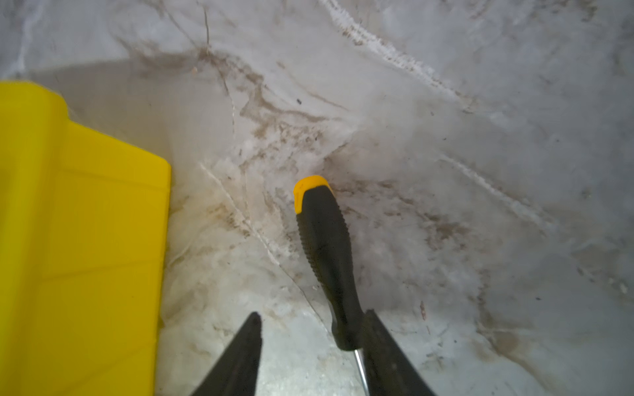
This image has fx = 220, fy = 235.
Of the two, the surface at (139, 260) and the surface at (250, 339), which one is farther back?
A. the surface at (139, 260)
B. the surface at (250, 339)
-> A.
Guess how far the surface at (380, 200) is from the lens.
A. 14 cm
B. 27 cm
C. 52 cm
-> A.
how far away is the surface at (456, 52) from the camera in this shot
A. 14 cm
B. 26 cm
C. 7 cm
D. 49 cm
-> A.
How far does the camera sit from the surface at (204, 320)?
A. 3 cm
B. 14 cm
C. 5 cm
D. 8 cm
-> B.
